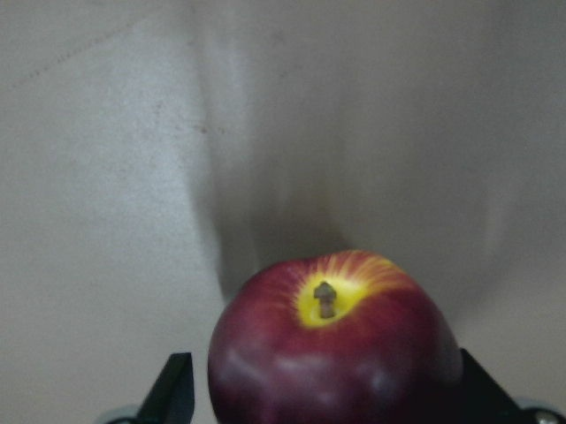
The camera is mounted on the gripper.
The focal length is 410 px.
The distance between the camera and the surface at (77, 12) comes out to 11.8 cm.
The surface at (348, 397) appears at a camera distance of 10.4 cm.
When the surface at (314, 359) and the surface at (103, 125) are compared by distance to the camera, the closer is the surface at (314, 359).
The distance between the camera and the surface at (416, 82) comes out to 12.3 cm.
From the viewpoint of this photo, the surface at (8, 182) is 14.3 cm away.
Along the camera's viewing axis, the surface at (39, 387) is 19.1 cm out.
